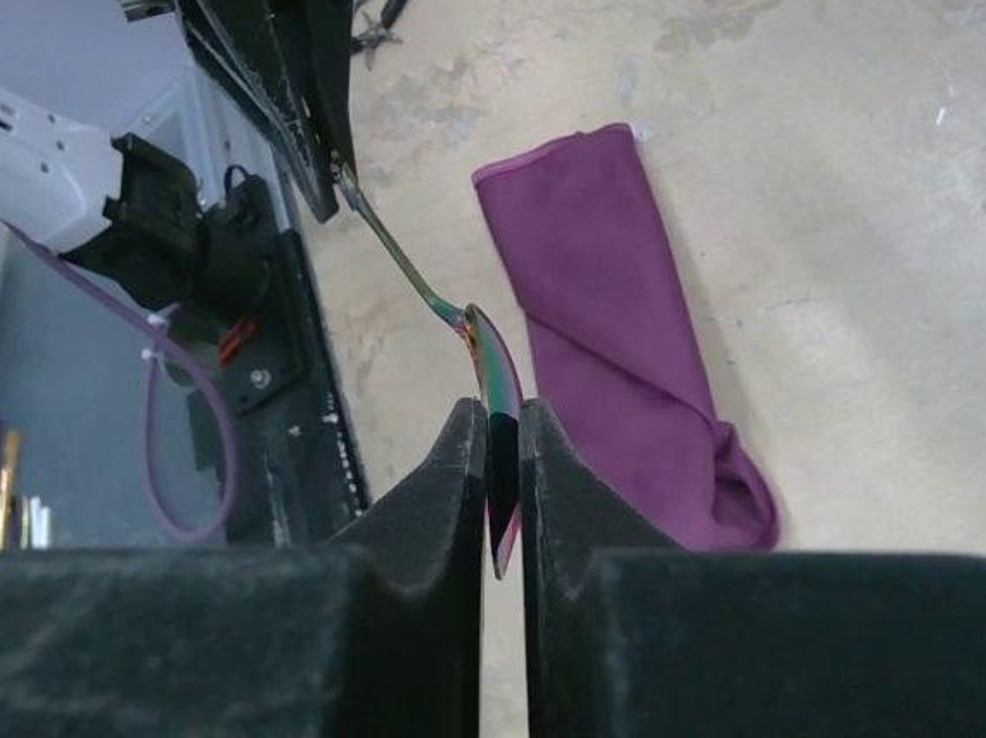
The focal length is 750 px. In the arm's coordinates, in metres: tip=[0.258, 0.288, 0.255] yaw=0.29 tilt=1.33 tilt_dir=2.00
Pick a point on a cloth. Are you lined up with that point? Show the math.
Cloth: at (566, 197)
Going straight down, the gripper lands at: (777, 545)
Error right in the image ≈ -0.083 m
Error up in the image ≈ 0.196 m
Image right, in the arm's axes = (cos(yaw), sin(yaw)) = (cos(0.29), sin(0.29)) = (0.958, 0.286)
Image up, in the arm's axes = (-sin(yaw), cos(yaw)) = (-0.286, 0.958)
Move = error right · image right + error up · image up = -0.083 · (0.958, 0.286) + 0.196 · (-0.286, 0.958) = (-0.136, 0.164) m
Goal = tip + move = (0.258, 0.288) + (-0.136, 0.164) = (0.122, 0.452) m
Distance to move = √((-0.136)² + 0.164²) = 0.213 m
Lined up (within 0.02 m)? 0.213 ≥ 0.02, so no
